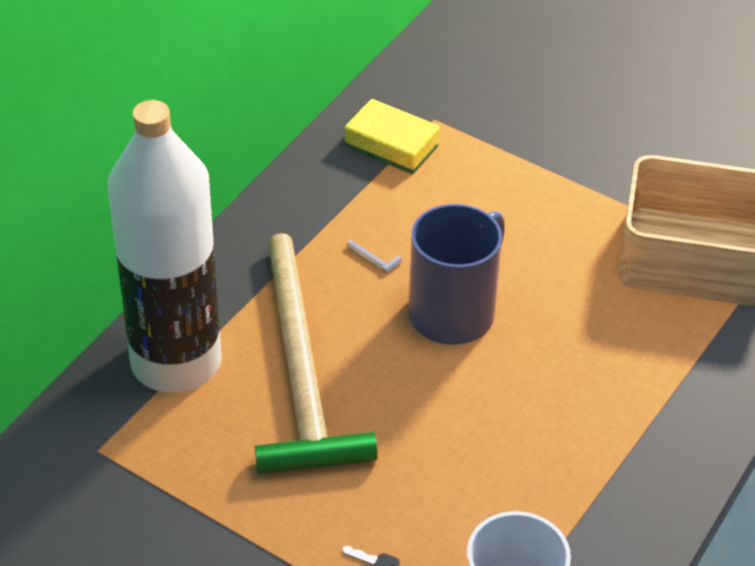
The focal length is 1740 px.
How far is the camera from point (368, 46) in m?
2.460

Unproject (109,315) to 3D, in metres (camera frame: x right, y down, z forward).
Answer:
(-0.327, 0.040, 2.112)

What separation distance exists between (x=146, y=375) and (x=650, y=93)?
0.696 meters

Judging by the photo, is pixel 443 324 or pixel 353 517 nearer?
pixel 353 517

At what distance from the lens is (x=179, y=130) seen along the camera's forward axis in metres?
2.085

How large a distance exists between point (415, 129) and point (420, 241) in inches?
8.91

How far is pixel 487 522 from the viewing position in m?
1.433

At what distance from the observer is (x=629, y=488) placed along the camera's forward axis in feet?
5.195

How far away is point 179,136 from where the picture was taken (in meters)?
2.091

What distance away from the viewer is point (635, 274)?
68.69 inches

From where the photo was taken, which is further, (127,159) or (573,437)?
(573,437)

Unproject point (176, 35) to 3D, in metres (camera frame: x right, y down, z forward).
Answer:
(-0.230, -0.285, 1.993)

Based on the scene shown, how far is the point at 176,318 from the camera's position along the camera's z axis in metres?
1.580

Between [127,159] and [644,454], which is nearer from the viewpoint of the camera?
[127,159]

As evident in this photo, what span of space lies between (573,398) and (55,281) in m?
0.648

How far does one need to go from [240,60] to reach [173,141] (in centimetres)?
68.8

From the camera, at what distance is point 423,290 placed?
166.5cm
